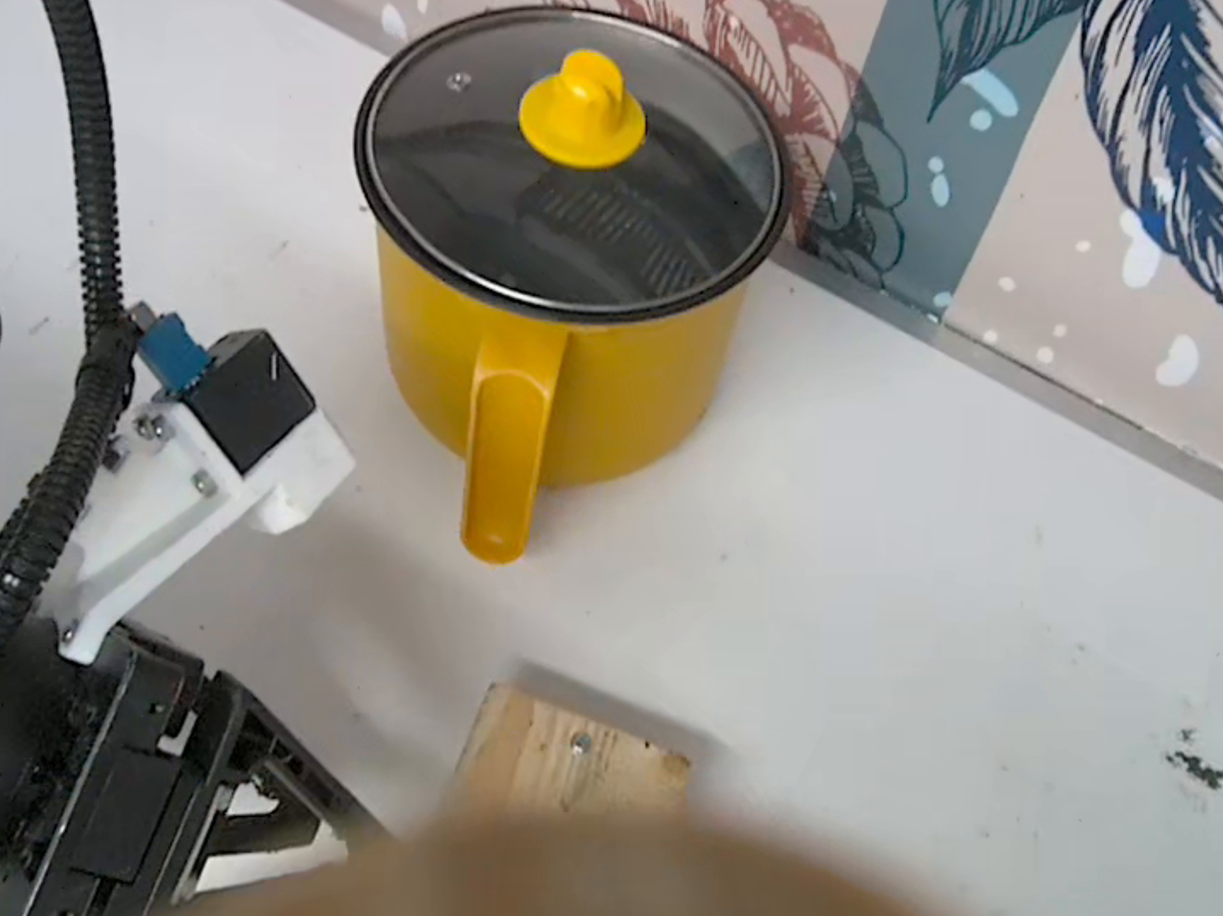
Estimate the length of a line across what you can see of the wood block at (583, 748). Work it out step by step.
Actual size ≈ 7.4 cm
Endpoints: (466, 748), (672, 749)
Size in pixels = √((672 − 466)² + (749 − 748)²) = 206 px
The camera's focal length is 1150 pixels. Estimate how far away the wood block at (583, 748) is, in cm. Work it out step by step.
Distance = focal length × actual size / size in pixels = 1150 × 7.4 / 206 = 41.3 cm
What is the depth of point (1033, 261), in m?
0.59
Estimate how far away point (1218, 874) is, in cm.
46.1
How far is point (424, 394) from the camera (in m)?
0.49
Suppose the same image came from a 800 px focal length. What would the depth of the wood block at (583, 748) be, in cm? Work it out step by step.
Distance = focal length × actual size / size in pixels = 800 × 7.4 / 206 = 28.7 cm
